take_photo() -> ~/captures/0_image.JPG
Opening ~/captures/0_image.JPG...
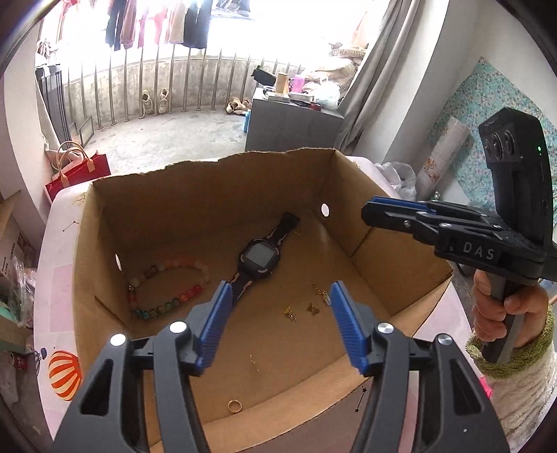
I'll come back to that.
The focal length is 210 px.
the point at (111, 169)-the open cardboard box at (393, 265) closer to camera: open cardboard box at (393, 265)
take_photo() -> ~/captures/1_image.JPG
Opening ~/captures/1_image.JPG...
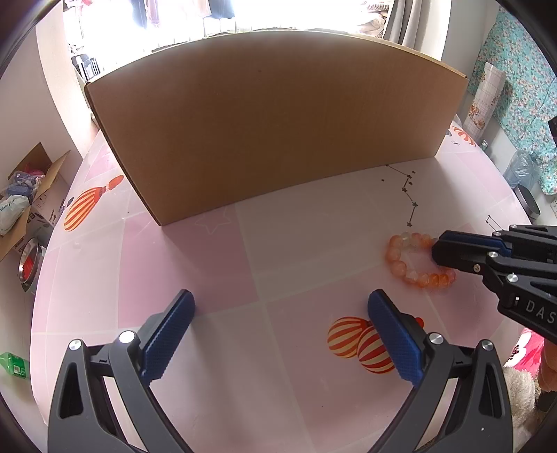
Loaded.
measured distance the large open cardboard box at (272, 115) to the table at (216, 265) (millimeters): 90
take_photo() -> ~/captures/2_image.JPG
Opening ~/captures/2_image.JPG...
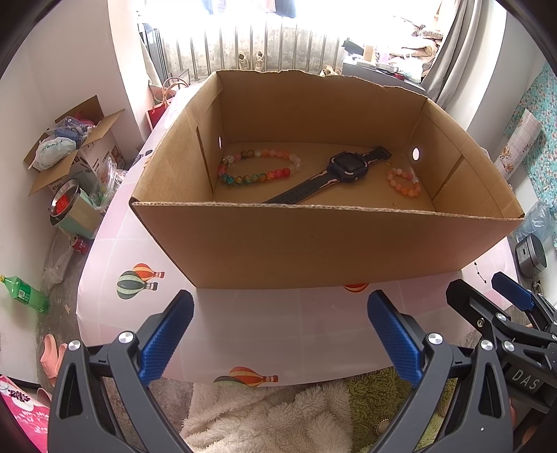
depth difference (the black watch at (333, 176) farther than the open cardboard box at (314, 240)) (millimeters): 136
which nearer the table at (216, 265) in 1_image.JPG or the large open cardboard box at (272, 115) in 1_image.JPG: large open cardboard box
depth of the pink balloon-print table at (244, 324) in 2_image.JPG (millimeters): 159
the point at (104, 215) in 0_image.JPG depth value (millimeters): 158
